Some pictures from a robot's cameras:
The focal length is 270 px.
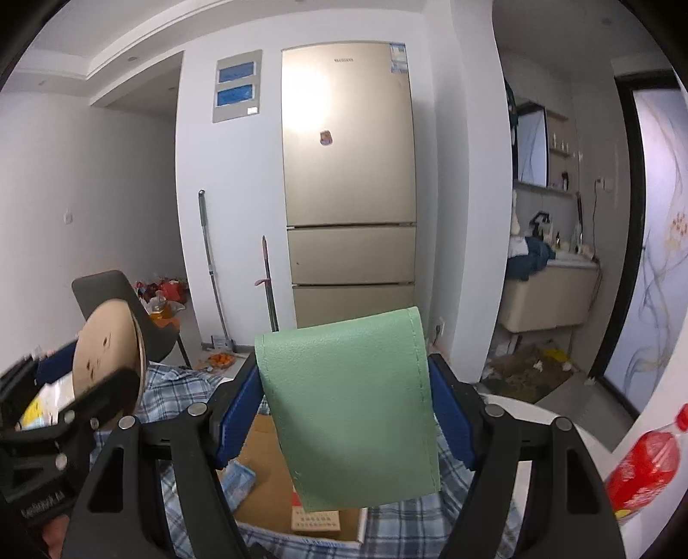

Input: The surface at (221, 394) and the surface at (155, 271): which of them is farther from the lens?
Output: The surface at (155, 271).
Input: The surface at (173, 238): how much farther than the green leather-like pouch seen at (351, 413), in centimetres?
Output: Roughly 285 centimeters.
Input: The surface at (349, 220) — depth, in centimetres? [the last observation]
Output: Roughly 101 centimeters.
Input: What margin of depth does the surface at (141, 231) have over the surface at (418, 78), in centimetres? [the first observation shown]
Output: Roughly 118 centimeters.
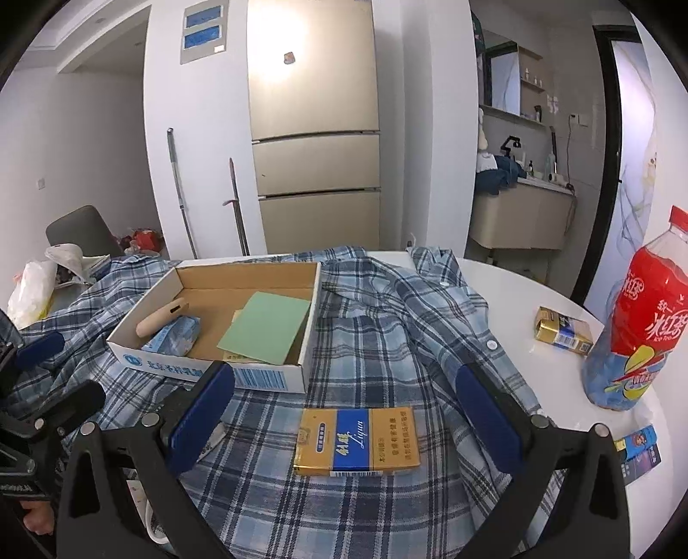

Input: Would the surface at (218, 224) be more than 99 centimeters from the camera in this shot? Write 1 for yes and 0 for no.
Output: 1
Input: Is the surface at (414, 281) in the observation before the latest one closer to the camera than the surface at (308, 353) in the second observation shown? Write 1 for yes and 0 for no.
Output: 0
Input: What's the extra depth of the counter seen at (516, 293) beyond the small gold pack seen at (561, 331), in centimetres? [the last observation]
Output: Roughly 11 centimeters.
